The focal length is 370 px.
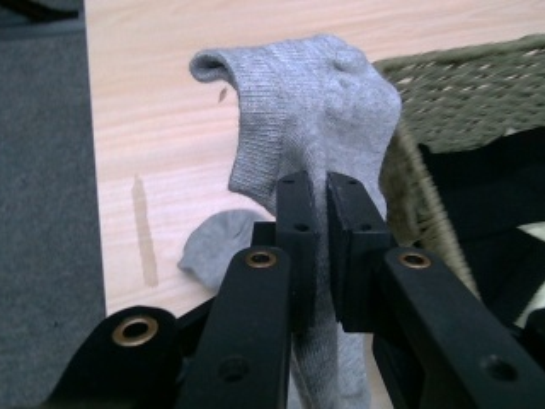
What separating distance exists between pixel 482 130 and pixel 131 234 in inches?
11.22

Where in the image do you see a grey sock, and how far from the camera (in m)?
(310,109), 0.122 m

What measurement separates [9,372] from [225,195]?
81.5 centimetres

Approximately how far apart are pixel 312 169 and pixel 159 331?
0.073m

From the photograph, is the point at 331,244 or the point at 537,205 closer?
the point at 331,244

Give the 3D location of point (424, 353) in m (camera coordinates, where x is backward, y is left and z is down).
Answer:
(-0.058, -0.024, 0.024)

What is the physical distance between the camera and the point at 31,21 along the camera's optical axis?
1.173 metres

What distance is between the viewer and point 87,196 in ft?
3.160

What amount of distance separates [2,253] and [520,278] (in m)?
1.047

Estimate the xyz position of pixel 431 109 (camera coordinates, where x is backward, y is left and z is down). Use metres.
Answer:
(-0.245, -0.108, -0.064)

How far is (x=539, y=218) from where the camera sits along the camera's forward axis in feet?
0.834

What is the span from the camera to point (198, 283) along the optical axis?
0.267 metres

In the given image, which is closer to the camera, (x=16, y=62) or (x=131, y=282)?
(x=131, y=282)

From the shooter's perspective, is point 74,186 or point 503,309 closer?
point 503,309

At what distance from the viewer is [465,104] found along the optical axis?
0.815 ft

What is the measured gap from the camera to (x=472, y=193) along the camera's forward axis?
26.9cm

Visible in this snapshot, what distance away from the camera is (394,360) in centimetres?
7.4

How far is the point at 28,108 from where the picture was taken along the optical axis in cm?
106.4
